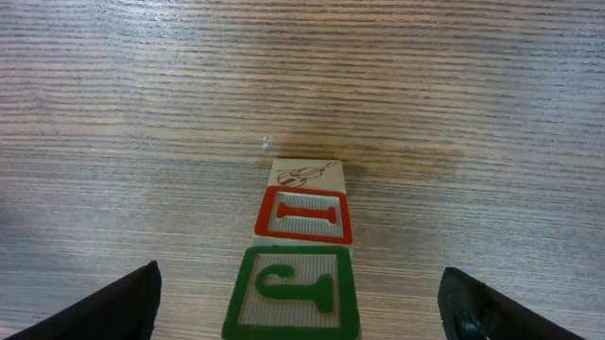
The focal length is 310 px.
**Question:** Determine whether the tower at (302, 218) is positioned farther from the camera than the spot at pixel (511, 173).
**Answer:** no

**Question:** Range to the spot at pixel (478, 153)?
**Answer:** 13.7 centimeters

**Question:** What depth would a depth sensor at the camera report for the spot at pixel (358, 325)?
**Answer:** 6.4 centimeters

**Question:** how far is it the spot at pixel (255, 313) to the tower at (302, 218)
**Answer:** 3.5 centimeters

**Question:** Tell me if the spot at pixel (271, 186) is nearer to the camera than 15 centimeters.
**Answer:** yes

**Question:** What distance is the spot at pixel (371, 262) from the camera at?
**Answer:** 16.8 centimeters

